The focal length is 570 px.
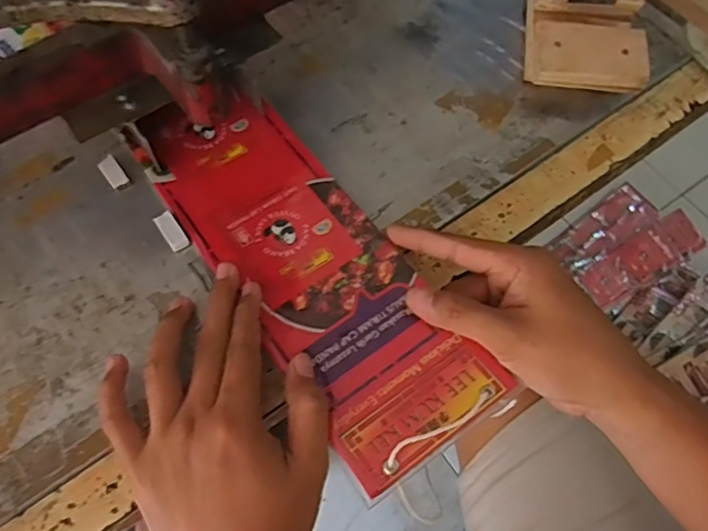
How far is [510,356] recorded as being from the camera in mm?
324

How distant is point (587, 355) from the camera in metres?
0.310

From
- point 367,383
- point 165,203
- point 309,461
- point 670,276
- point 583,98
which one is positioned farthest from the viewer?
point 670,276

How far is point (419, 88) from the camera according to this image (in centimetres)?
44.1

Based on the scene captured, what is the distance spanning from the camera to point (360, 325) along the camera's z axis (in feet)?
1.153

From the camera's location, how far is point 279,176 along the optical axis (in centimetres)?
40.2

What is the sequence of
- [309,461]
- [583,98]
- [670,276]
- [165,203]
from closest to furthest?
1. [309,461]
2. [165,203]
3. [583,98]
4. [670,276]

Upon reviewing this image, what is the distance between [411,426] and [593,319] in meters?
0.118

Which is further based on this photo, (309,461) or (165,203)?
(165,203)

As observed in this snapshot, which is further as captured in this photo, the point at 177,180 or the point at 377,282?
the point at 177,180

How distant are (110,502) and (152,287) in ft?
0.417

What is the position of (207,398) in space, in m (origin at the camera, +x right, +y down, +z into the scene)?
(-0.078, 0.071, 0.306)

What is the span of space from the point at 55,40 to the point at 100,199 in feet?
0.340

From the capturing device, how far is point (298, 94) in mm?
438

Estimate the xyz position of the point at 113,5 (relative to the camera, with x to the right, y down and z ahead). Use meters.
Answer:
(-0.120, -0.130, 0.287)

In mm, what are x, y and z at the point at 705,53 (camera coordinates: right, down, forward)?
(281, -170, 458)

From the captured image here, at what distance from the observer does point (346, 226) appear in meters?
0.383

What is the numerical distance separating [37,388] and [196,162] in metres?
0.178

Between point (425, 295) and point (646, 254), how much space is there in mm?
1176

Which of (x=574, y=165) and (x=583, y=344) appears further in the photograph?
(x=574, y=165)

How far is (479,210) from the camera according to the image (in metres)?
0.398

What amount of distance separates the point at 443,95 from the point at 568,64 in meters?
0.090

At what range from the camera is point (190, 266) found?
1.224 feet
